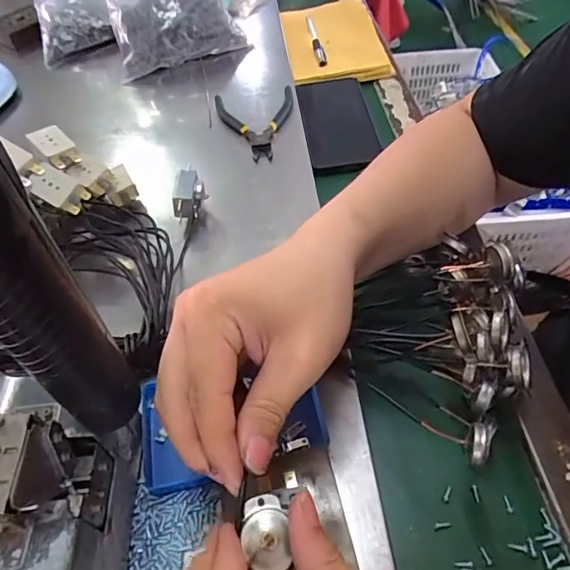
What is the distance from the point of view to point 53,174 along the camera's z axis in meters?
0.38

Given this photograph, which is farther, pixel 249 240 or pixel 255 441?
pixel 249 240

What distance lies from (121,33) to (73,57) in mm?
112

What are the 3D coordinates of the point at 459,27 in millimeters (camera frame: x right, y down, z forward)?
(839, -1242, 2310)

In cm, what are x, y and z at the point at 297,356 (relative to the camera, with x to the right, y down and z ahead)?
(0.5, 3.3, 23.0)

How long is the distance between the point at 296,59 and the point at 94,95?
0.28m

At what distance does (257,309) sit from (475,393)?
16.5 centimetres

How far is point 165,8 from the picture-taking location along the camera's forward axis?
0.60 meters

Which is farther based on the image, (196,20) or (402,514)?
(196,20)

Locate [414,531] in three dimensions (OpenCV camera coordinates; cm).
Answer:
(7.7, 14.8, 30.0)

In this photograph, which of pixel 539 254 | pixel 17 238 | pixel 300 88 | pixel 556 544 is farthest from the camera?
pixel 539 254

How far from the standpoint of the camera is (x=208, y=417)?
21.2 cm

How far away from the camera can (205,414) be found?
8.35 inches

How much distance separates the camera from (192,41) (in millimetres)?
625

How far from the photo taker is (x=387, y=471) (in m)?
0.32

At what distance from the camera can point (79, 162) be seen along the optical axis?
16.75 inches

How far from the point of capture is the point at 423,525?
301mm

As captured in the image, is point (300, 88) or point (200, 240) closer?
point (200, 240)

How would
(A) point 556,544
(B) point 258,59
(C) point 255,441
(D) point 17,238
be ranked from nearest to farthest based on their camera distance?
(D) point 17,238
(C) point 255,441
(A) point 556,544
(B) point 258,59

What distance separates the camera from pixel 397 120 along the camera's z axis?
22.20 inches

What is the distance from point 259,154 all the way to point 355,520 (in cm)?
34.8

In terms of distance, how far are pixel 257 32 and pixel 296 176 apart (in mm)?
324

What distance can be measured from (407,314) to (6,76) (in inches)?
22.76
